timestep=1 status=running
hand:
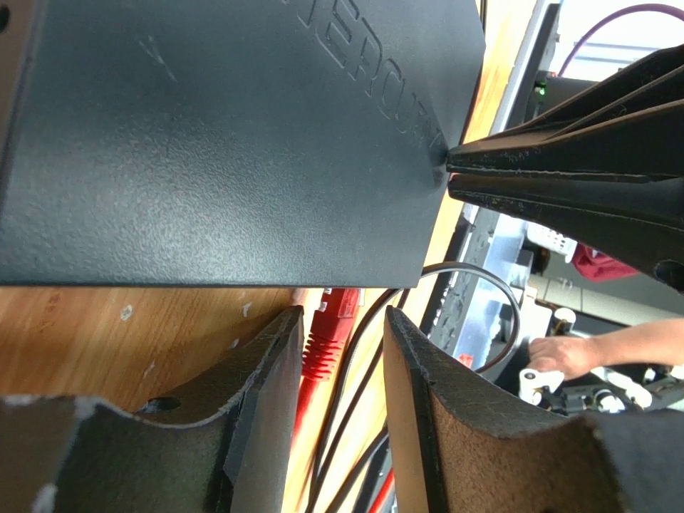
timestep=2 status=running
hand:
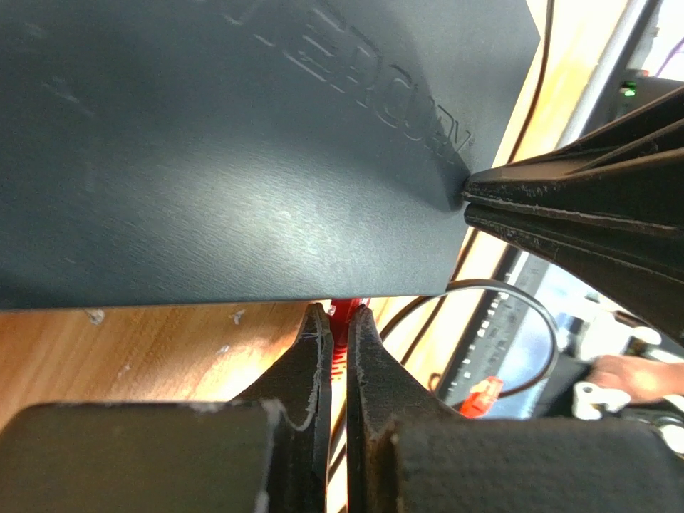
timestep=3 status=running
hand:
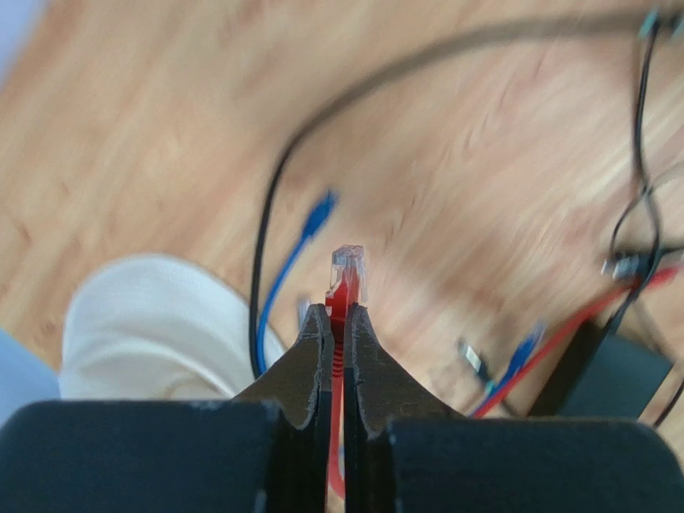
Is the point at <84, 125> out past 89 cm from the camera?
no

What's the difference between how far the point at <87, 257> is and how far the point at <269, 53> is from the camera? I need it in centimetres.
~5.4 cm

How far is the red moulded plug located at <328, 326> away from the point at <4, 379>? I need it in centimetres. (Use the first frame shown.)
~10.2 cm

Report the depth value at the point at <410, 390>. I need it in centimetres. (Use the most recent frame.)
~8.2 cm

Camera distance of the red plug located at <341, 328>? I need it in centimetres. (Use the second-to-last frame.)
~11.9 cm

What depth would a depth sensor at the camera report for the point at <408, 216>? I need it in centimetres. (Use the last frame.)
~36.9 cm

